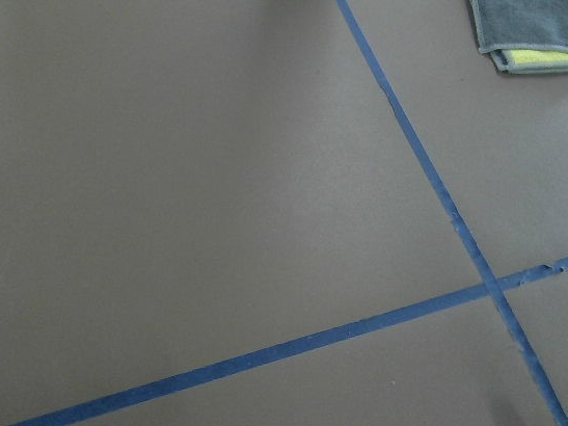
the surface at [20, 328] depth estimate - 30.9 cm
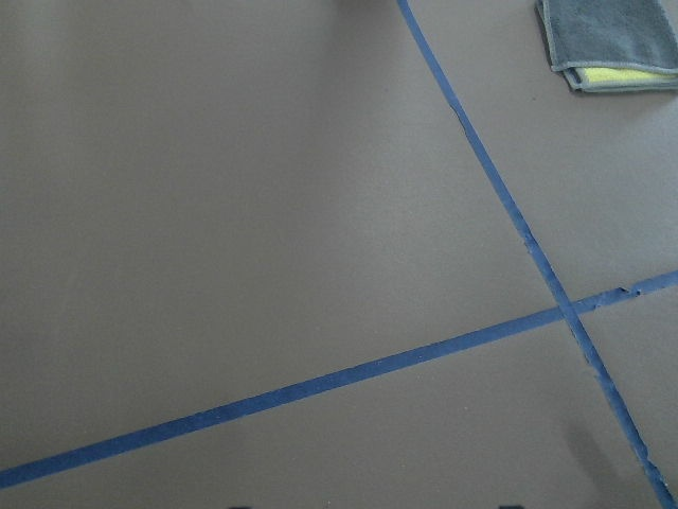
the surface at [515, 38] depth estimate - 46.7 cm
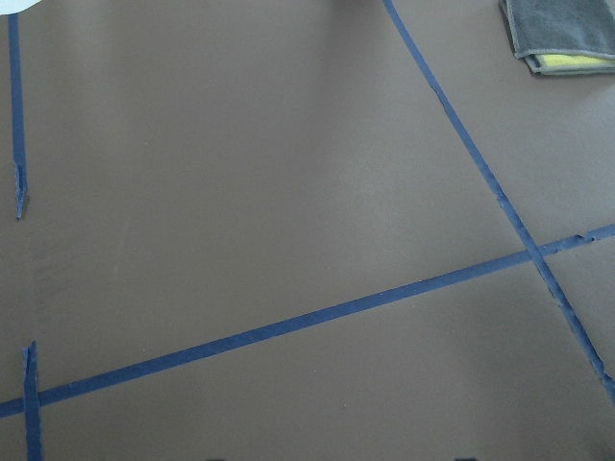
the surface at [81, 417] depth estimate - 30.0 cm
